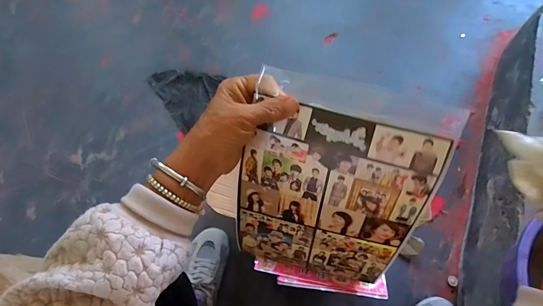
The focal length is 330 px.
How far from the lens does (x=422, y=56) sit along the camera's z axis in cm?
100.6

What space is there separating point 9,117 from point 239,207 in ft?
3.013

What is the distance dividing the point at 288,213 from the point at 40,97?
0.953m

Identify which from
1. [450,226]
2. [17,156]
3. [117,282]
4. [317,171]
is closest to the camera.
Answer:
[117,282]

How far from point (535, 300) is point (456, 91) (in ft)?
2.522

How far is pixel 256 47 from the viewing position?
0.997 metres

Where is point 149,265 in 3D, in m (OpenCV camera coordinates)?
(-0.095, 0.088, 0.260)

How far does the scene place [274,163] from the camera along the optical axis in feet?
1.091

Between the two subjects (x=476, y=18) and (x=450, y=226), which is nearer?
(x=450, y=226)

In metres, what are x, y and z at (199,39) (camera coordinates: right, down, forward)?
(-0.222, -0.351, 1.025)

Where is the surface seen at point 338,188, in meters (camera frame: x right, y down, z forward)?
(0.065, 0.034, 0.322)

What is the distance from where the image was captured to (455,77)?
0.952 m

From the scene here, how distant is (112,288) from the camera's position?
0.247 m

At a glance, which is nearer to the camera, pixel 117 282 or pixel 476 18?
pixel 117 282

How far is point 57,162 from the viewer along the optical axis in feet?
2.864

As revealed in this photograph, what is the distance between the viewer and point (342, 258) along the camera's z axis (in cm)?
39.8

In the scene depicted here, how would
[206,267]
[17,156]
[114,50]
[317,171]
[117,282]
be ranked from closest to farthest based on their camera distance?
[117,282] < [317,171] < [206,267] < [17,156] < [114,50]

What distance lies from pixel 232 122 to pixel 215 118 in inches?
0.65

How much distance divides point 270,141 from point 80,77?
91.9cm

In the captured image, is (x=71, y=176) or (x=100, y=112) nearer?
(x=71, y=176)

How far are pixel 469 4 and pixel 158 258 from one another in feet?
4.050

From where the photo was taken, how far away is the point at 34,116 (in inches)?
37.50

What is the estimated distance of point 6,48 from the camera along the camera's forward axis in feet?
3.342
